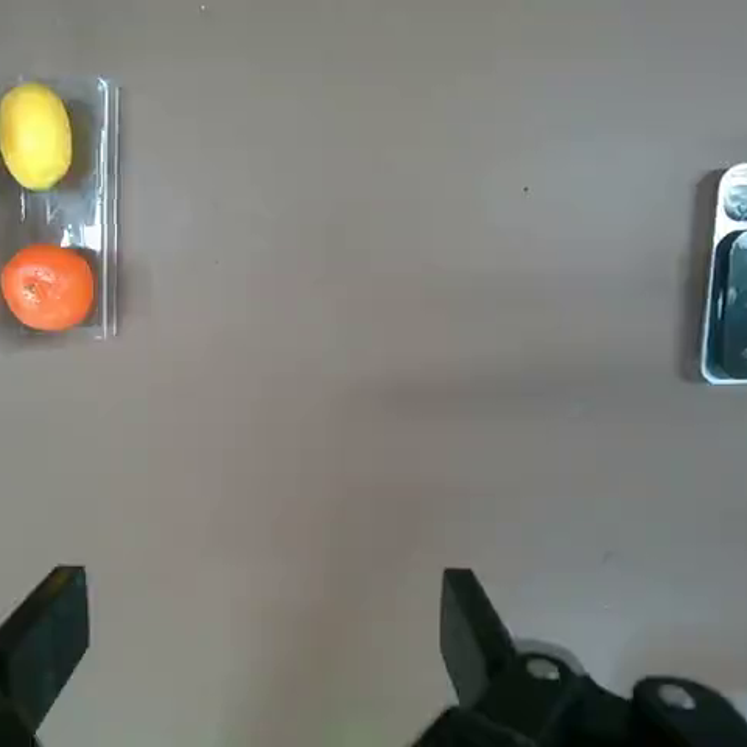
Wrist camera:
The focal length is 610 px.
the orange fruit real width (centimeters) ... 7.3
